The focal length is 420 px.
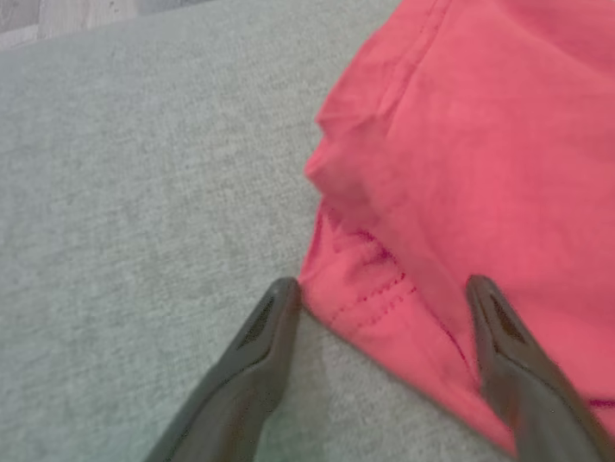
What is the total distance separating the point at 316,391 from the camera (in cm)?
9.1

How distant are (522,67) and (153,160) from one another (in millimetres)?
117

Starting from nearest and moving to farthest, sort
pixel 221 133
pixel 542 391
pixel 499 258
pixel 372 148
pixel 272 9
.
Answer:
pixel 542 391 → pixel 499 258 → pixel 372 148 → pixel 221 133 → pixel 272 9

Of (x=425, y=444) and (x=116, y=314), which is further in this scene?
(x=116, y=314)

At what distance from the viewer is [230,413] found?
7.0 centimetres

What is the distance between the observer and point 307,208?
0.390 feet

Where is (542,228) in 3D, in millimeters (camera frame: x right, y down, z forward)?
(57, -1, 95)

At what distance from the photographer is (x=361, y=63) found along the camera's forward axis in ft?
0.453

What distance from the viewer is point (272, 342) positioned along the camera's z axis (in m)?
0.084

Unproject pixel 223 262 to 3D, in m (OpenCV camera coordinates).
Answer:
(-0.021, 0.008, 0.114)

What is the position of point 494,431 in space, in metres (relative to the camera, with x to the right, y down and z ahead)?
(0.037, 0.040, 0.076)

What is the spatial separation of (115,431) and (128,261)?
43mm

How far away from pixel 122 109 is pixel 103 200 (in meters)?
0.042

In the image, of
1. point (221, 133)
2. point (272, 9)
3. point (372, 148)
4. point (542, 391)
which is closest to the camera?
point (542, 391)

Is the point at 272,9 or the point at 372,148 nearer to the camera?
the point at 372,148

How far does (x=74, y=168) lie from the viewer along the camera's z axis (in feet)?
0.476

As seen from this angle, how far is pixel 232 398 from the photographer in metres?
0.072

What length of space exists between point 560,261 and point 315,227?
61 mm

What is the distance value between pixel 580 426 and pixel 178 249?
101 mm

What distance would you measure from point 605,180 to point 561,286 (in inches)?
1.31

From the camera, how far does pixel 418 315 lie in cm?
9.3

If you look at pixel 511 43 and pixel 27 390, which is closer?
pixel 27 390

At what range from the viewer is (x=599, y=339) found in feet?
0.257
